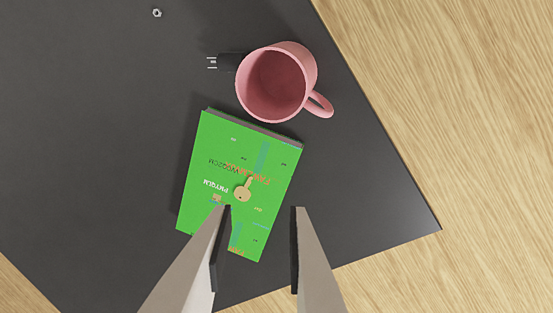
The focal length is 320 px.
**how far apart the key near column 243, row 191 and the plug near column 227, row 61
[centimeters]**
19.5 cm.

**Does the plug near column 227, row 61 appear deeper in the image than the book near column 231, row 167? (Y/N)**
N.

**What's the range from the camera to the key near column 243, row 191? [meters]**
0.495 m.

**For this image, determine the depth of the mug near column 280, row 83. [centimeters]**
44.2 cm.

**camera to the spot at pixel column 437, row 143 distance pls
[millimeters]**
1277 mm.

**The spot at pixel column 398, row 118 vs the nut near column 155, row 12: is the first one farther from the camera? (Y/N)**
Y.

